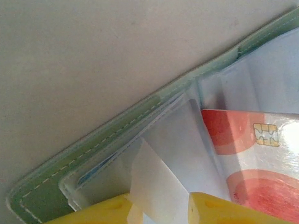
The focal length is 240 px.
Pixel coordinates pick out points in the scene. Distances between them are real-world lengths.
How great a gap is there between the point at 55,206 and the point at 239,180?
8.3cm

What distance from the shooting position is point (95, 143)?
0.267 ft

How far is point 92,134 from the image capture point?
8.0 cm

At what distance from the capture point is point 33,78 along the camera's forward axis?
0.066 m

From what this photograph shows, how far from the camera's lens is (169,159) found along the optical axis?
9.4 centimetres

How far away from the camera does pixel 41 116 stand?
0.070 m

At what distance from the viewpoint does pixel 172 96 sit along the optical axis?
0.303ft

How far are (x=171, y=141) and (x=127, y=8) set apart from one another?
49mm

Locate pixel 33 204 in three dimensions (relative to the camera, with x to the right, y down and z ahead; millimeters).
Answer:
(-36, 29, 76)

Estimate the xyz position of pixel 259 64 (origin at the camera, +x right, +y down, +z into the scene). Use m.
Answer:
(0.052, -0.022, 0.112)

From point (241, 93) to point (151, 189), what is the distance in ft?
0.198

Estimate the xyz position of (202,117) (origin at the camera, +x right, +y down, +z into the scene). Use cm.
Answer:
(2.2, 0.2, 10.1)

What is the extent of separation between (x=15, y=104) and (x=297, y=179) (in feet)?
0.342

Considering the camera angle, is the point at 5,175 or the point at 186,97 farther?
the point at 186,97

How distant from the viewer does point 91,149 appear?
0.081 metres

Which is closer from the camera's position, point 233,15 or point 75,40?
point 75,40

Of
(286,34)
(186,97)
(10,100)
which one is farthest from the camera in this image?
(286,34)

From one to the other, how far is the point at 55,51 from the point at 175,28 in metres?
0.042

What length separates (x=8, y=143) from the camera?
0.221 ft

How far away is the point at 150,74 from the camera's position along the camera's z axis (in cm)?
8.7

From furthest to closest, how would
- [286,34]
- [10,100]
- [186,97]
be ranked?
[286,34] → [186,97] → [10,100]

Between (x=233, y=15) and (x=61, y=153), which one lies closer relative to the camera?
(x=61, y=153)
